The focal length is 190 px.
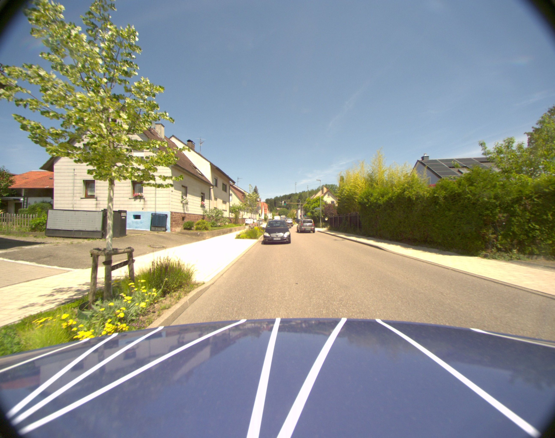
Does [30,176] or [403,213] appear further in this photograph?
[30,176]

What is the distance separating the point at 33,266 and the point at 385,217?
1514cm

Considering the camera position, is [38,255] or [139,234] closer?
[38,255]

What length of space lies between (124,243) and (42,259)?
345cm

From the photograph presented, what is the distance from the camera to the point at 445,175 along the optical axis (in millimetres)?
19170

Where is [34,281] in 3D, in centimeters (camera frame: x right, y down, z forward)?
(-595, 148, 475)

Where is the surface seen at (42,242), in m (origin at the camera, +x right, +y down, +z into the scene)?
(-10.52, 0.97, 8.70)

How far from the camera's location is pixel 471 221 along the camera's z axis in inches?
266

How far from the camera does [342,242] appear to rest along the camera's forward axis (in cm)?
1365

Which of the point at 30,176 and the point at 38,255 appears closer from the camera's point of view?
the point at 38,255

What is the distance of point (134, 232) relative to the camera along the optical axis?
46.2 feet

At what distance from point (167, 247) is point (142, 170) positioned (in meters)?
8.81

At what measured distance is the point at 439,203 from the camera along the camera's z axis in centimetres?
808

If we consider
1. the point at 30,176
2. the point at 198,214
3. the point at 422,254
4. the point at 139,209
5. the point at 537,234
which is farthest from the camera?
the point at 30,176

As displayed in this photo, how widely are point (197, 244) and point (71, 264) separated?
6.69 meters

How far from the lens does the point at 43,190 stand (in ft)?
65.3

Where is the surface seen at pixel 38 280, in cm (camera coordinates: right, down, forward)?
(-600, 147, 487)

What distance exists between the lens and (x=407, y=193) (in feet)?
33.0

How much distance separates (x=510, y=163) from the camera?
7.22 m

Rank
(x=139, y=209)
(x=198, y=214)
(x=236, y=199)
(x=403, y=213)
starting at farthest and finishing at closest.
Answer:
(x=236, y=199)
(x=198, y=214)
(x=139, y=209)
(x=403, y=213)

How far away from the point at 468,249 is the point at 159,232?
17.4 m

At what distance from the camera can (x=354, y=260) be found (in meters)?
7.79

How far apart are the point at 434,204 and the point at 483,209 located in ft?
6.57
